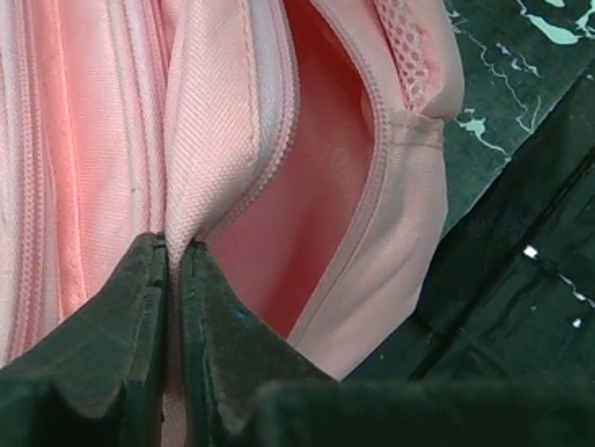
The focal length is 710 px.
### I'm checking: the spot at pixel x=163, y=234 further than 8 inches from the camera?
No.

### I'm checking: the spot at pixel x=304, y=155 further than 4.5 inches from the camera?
Yes.

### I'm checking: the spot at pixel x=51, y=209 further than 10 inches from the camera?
No.

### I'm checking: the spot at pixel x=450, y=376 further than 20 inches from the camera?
No.

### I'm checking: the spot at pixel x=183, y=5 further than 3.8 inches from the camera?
Yes.

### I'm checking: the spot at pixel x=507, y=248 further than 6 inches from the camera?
Yes.

